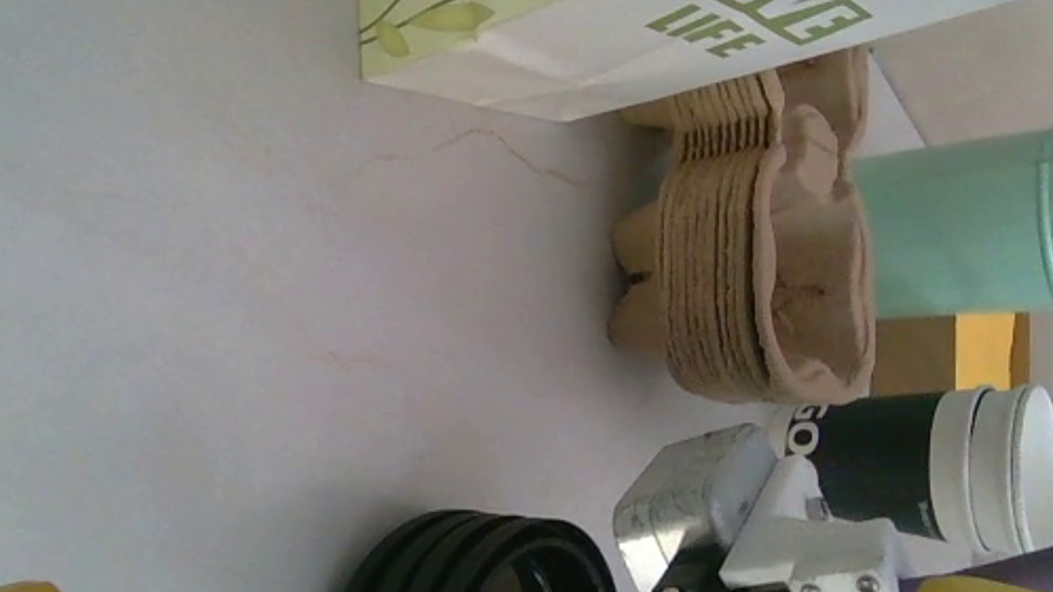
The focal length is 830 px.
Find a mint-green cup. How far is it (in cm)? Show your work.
Position in the image: (977, 225)
Endpoints: (972, 143), (990, 309)
Size in pixels = sqrt((990 - 972)^2 + (309 - 143)^2) = 167 px
True size ≈ 9.4 cm
Depth = focal length * true size / size in pixels = 830 * 9.4 / 167 = 46.7 cm
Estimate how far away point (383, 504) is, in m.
0.287
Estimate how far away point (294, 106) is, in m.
0.269
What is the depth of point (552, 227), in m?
0.357
